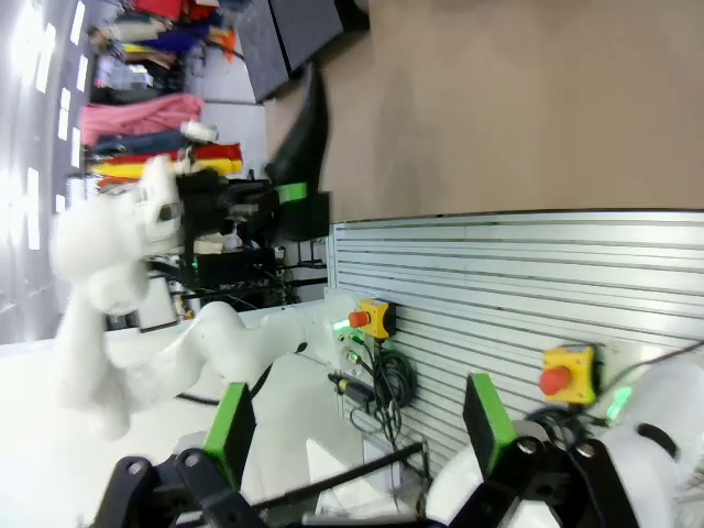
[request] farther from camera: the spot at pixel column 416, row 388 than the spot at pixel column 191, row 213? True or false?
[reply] True.
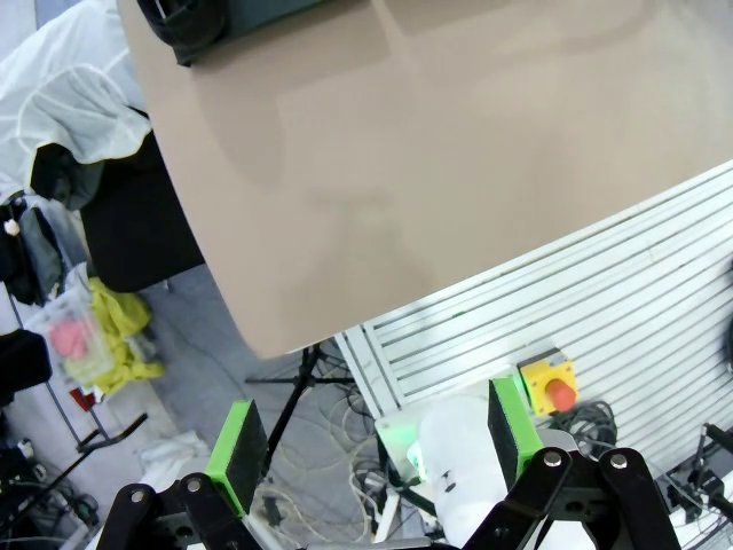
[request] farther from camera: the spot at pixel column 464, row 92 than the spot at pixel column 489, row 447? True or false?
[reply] False.
